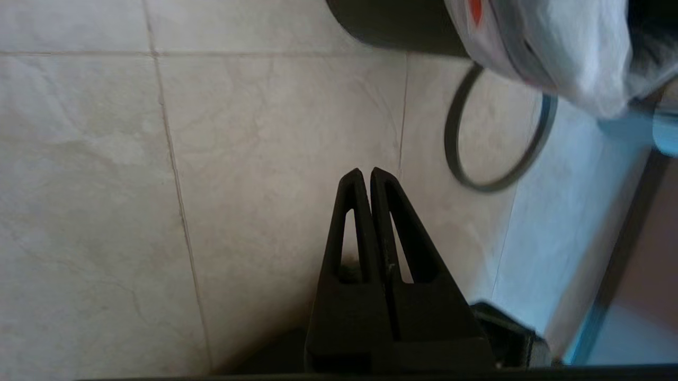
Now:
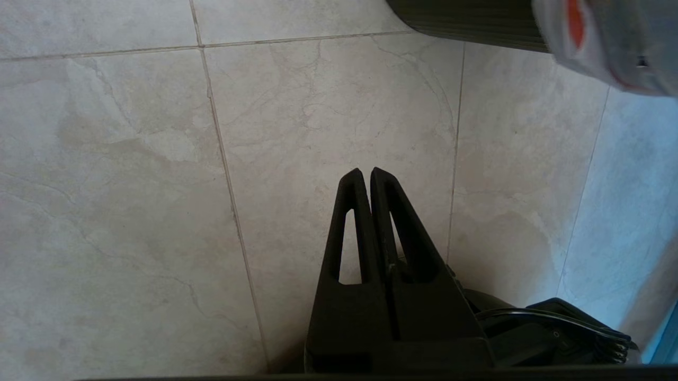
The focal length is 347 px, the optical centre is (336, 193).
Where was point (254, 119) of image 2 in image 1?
[206, 127]
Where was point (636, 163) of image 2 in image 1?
[557, 182]
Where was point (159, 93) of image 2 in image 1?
[108, 96]
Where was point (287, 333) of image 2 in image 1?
[234, 340]
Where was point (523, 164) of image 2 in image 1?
[460, 179]
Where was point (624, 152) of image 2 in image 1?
[546, 172]
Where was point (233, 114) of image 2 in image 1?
[185, 121]
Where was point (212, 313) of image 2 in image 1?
[155, 319]
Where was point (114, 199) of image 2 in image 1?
[53, 201]
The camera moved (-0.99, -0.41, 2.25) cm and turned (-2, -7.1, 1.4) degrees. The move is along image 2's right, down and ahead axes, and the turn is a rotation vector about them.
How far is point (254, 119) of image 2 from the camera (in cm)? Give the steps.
Match in image 1: (206, 127)
Lens distortion: small
With the camera's turn undone = (206, 127) rotated by (2, 7.1, -1.4) degrees = (251, 120)
Disparity in x = 251 - 254 = -3 px, too small to triangulate
Estimated depth: about 36.6 cm
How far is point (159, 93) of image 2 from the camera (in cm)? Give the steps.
Match in image 1: (108, 96)
Lens distortion: small
With the camera's turn undone = (108, 96) rotated by (2, 7.1, -1.4) degrees = (161, 95)
Disparity in x = 161 - 159 = 2 px, too small to triangulate
Estimated depth: about 32.7 cm
